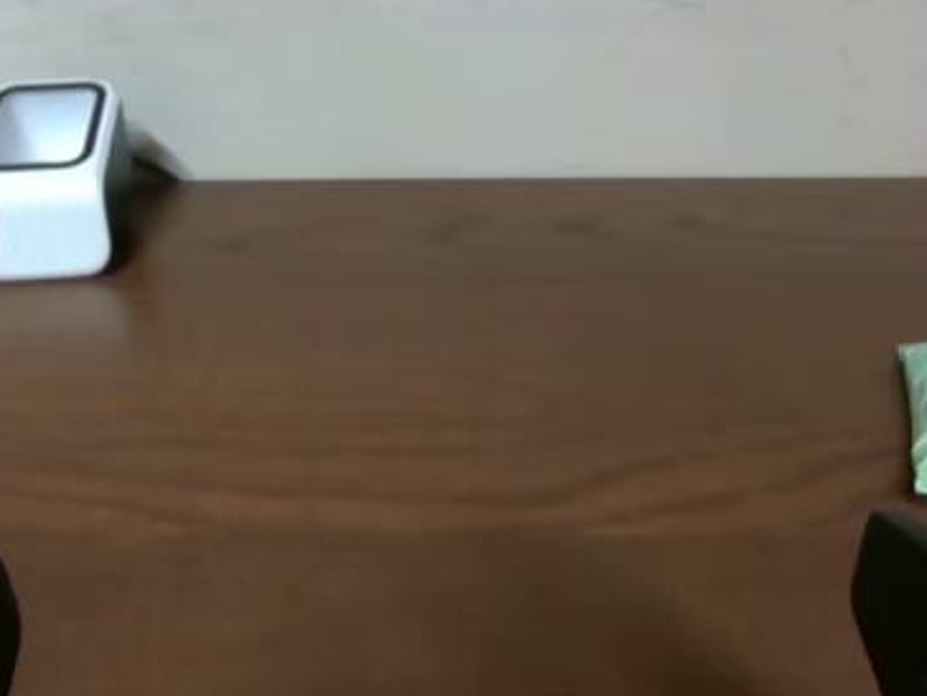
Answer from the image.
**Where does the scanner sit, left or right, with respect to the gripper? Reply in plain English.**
Relative to the end effector, the scanner falls on the left.

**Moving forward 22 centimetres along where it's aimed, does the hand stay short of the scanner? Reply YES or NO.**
YES

